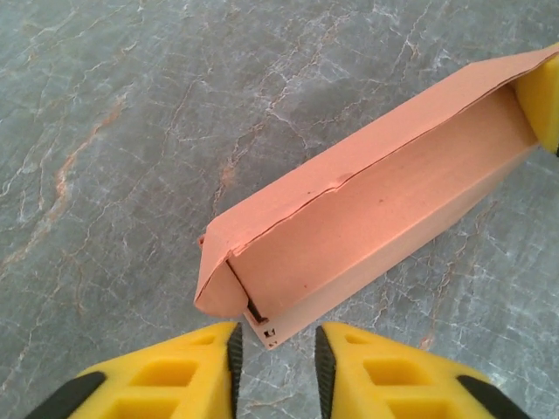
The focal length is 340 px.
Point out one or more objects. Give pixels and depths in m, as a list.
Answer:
- table [105, 131]: 0.250 m
- paper box [367, 209]: 0.126 m

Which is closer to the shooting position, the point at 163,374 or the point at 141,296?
the point at 163,374

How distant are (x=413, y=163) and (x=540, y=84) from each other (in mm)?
54

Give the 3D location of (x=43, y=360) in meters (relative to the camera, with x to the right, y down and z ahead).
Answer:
(-0.134, 0.086, 0.196)

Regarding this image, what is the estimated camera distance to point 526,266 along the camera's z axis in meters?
0.23

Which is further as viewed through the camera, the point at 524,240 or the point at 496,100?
the point at 524,240

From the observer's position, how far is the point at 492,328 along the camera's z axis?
21.4 cm

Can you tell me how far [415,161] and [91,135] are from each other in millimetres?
224

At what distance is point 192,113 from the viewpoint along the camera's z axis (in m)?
0.26

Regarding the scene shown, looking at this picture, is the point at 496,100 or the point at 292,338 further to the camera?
the point at 292,338

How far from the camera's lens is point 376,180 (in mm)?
128

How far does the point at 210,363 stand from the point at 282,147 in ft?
0.66

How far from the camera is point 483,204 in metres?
0.24

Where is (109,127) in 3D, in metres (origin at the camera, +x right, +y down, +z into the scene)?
(-0.122, -0.061, 0.251)

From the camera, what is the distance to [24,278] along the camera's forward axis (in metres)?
0.21

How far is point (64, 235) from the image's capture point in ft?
0.73

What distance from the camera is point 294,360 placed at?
0.665 feet

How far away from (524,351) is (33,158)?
13.73 inches
